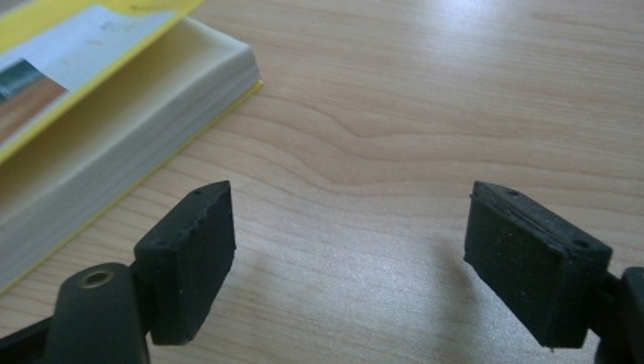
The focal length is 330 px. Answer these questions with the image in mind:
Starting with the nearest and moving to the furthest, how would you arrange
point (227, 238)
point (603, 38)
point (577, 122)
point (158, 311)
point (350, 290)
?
point (158, 311) < point (227, 238) < point (350, 290) < point (577, 122) < point (603, 38)

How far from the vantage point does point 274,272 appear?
0.372 ft

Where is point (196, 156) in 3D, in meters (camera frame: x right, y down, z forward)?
(-0.054, -0.011, 0.142)

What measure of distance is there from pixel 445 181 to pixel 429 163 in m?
0.010

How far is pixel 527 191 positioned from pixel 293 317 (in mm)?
97

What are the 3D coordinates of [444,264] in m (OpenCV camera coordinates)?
(0.041, 0.028, 0.111)

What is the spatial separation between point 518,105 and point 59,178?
0.184m

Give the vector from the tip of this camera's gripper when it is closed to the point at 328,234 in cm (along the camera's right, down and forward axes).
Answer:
(-0.6, 1.3, 0.7)

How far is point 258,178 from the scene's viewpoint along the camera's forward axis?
134 mm

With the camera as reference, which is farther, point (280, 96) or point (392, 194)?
point (280, 96)

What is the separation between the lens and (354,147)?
0.458 feet

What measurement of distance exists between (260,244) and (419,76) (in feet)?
0.360

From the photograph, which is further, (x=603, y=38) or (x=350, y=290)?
(x=603, y=38)

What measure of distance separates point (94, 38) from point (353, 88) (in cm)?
12.1

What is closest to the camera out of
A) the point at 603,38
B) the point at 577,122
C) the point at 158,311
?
the point at 158,311

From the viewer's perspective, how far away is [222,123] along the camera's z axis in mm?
151

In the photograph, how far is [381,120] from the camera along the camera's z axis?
0.146 metres

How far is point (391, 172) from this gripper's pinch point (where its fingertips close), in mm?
29

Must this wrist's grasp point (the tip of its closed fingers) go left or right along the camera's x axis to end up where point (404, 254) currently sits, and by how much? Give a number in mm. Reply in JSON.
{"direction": "right", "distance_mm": 20}

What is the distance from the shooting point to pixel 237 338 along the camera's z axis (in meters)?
0.103

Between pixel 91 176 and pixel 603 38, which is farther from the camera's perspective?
pixel 603 38

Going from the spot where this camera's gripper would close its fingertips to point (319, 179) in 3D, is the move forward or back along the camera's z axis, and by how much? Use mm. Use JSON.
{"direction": "forward", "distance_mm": 20}

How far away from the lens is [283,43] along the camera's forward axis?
0.180 metres

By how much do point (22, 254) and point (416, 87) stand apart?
6.75 inches

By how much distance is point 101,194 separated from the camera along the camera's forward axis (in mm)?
125

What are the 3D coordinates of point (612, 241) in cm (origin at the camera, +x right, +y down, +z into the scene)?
(9.9, 2.1, 11.2)

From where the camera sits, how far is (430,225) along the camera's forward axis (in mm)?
119
